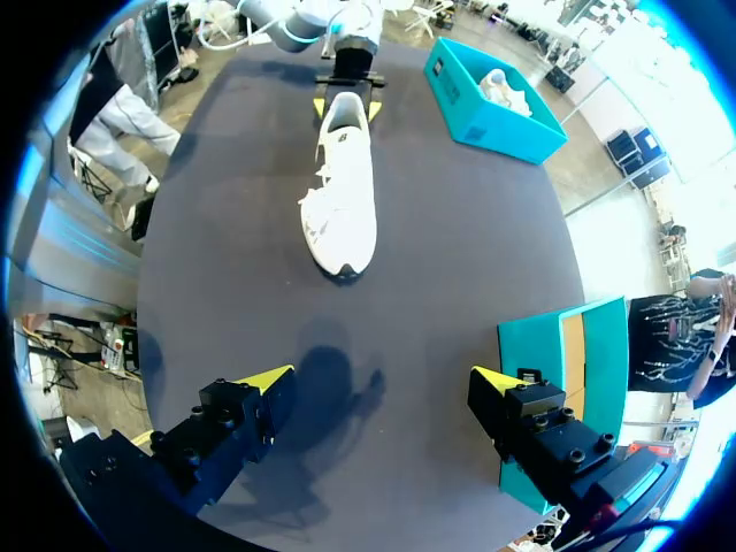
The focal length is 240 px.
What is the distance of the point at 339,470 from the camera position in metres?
0.285

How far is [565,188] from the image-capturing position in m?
1.804

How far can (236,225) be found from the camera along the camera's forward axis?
329 millimetres

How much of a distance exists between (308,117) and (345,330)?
0.431 meters

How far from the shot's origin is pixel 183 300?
283mm

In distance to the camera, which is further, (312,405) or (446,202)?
(446,202)

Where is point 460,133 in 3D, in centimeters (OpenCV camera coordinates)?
(16.9, -33.1, 44.6)

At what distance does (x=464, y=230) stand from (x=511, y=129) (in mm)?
288

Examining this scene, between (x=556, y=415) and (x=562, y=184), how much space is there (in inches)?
105.57

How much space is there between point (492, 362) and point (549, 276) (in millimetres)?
247

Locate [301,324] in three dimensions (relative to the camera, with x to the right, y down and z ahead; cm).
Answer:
(-11.6, 5.9, 32.4)

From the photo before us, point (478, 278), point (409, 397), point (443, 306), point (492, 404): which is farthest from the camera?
point (478, 278)

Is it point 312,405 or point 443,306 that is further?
point 443,306

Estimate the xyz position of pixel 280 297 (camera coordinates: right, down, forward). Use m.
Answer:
(-0.149, 0.021, 0.325)

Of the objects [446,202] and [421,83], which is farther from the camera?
[421,83]

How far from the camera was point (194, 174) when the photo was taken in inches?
12.78

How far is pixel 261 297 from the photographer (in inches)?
12.53

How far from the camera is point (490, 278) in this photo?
1.345 feet

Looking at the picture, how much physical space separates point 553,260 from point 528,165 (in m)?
0.280

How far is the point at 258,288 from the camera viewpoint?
1.048 feet

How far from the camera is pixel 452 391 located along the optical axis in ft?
1.152

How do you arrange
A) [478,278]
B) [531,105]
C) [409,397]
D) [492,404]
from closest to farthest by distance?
[492,404] < [409,397] < [478,278] < [531,105]

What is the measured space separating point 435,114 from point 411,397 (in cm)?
61.2
